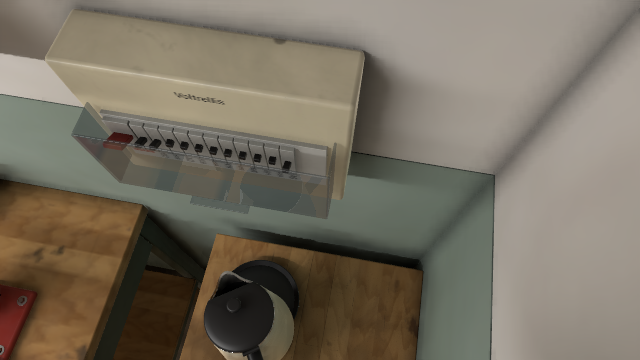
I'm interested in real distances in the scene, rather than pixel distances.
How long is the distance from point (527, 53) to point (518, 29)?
0.034 meters

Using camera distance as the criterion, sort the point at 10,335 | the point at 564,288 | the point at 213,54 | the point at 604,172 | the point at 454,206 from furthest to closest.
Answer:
the point at 10,335
the point at 454,206
the point at 213,54
the point at 564,288
the point at 604,172

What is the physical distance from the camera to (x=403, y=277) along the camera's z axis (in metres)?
1.007

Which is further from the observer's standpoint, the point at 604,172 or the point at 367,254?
the point at 367,254

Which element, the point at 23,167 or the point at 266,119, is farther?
the point at 23,167

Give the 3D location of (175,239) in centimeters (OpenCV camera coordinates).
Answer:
(-45.2, 18.6, 136.5)

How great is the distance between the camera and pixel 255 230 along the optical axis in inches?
43.67

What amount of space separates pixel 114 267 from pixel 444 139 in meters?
0.821

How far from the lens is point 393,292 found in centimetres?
99.3

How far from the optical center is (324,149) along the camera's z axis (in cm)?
48.9

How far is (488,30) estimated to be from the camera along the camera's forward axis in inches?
15.53

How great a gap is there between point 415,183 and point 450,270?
193mm

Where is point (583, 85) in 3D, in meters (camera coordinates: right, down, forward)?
(0.251, -0.090, 0.416)

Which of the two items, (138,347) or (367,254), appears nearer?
(367,254)

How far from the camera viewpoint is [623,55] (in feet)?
1.173

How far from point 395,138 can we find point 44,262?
89.6 cm

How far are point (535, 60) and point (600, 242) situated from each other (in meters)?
0.179

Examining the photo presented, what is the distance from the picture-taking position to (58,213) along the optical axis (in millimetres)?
1069

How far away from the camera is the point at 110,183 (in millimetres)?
982

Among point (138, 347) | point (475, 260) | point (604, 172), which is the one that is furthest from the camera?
point (138, 347)

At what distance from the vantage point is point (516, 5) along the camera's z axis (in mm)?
365

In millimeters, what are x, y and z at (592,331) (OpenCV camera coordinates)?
(210, 117, 336)

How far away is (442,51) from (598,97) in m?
0.143
